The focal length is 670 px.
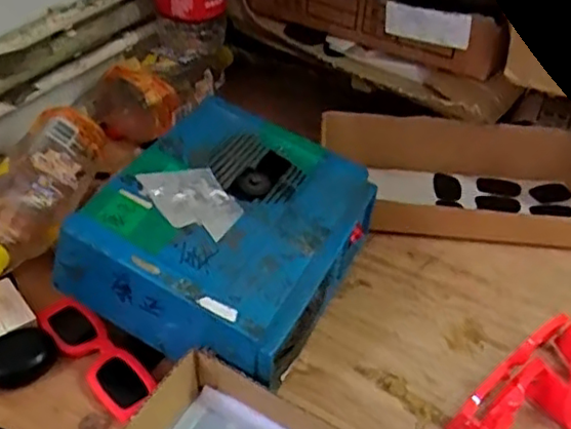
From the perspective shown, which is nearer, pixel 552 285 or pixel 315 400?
pixel 315 400

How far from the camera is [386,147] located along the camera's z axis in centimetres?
77.7

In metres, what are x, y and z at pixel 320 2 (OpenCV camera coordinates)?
(0.044, -0.269, 0.846)

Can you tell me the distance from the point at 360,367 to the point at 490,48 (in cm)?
40.6

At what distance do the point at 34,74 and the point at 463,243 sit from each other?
19.65 inches

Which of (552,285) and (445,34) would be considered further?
(445,34)

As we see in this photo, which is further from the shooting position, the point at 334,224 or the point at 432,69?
the point at 432,69

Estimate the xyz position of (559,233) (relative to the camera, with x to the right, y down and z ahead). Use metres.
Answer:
(0.290, 0.020, 0.714)

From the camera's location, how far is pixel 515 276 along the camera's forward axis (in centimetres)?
67.4

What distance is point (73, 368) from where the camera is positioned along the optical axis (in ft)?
1.857

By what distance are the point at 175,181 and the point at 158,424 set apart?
0.203 meters

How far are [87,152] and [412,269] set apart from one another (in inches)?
13.66

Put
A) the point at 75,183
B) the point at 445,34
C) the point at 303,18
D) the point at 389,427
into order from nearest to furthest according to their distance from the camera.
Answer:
the point at 389,427 → the point at 75,183 → the point at 445,34 → the point at 303,18

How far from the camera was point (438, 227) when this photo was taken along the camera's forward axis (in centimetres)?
70.8

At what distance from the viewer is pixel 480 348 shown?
1.991 ft

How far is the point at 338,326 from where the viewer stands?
61.6 cm

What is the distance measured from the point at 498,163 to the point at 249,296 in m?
0.420

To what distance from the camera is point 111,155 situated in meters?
0.701

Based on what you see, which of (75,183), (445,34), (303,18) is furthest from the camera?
(303,18)

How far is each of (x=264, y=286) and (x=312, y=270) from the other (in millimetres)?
48

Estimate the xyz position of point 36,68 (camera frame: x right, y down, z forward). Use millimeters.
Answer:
(-273, -160, 722)

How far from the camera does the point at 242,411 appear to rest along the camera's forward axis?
1.664 ft

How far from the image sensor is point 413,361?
23.21 inches
